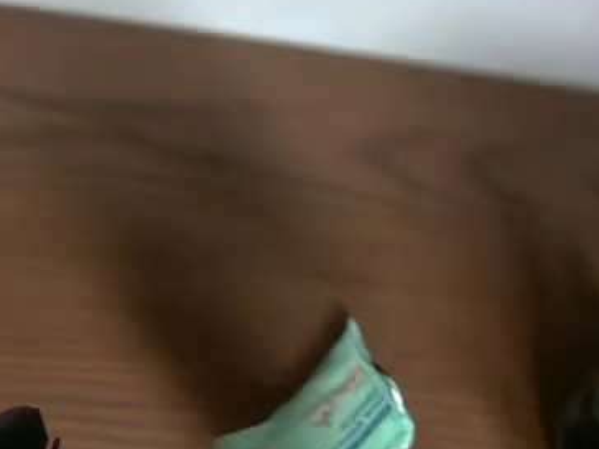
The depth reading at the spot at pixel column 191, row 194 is 387 millimeters.
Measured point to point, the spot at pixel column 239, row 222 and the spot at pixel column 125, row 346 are 114 millimeters apart.
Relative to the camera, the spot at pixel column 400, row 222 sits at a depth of 404 millimeters.
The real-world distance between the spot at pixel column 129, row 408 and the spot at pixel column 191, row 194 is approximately 151 millimeters.
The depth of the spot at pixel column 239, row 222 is 383 millimeters.
